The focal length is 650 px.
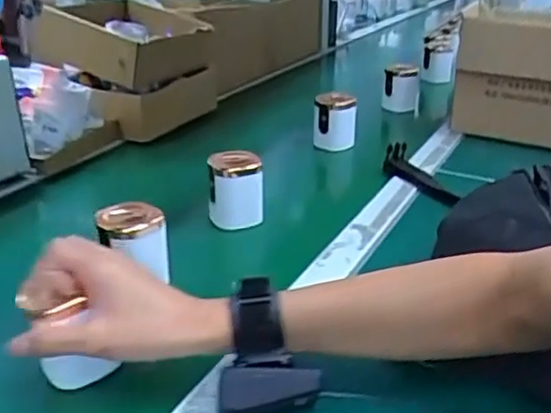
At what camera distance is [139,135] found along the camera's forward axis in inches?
38.96

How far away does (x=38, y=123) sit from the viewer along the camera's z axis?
2.886 feet

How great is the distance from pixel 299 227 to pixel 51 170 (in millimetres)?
503

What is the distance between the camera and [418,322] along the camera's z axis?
1.471ft

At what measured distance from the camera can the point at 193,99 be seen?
1.042 m

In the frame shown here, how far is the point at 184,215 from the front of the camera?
104.0cm

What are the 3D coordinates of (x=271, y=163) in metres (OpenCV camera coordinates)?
(-0.008, -0.089, 1.357)

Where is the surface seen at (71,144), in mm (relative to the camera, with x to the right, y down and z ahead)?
(-267, -82, 866)

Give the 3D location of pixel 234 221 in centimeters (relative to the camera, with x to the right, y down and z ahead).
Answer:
(-4.4, 1.6, 71.4)

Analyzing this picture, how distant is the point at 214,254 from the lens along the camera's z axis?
1133 mm

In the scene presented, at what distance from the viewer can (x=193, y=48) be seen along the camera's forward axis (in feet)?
3.341

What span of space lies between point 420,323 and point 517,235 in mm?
187

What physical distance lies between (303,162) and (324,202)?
215 millimetres

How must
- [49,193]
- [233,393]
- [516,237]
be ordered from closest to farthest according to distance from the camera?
1. [233,393]
2. [516,237]
3. [49,193]

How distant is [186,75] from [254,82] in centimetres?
29.3

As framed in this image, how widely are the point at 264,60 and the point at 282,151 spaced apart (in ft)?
0.621

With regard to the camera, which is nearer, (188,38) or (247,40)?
(188,38)

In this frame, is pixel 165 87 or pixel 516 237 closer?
pixel 516 237

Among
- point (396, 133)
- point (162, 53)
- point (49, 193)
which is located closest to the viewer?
point (49, 193)

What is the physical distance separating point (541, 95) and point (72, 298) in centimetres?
75.7

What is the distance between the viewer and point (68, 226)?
862mm

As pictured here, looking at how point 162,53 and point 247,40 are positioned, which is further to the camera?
point 247,40

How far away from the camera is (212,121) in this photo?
1.133 m
